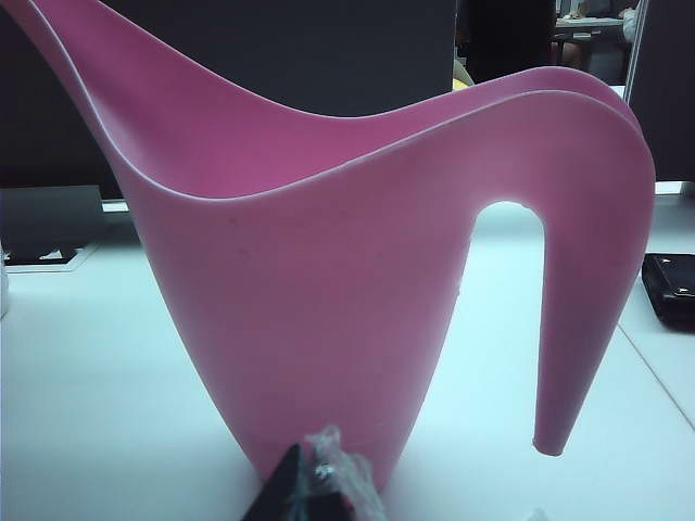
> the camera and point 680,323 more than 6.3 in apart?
Yes.
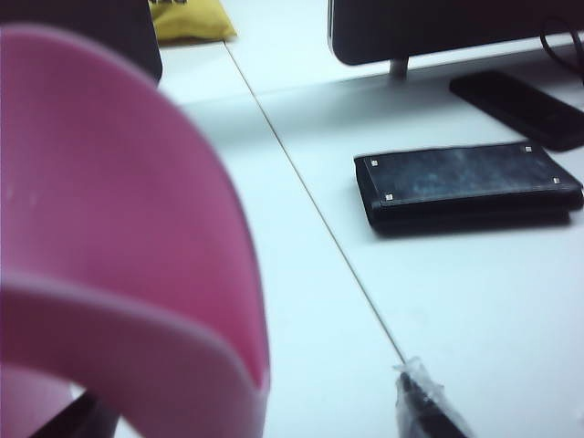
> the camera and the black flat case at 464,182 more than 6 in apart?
Yes.
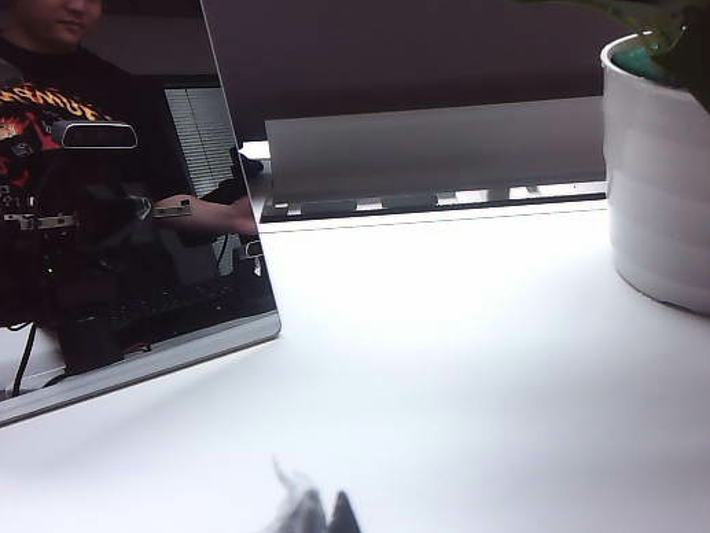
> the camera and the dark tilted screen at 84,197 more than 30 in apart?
No.
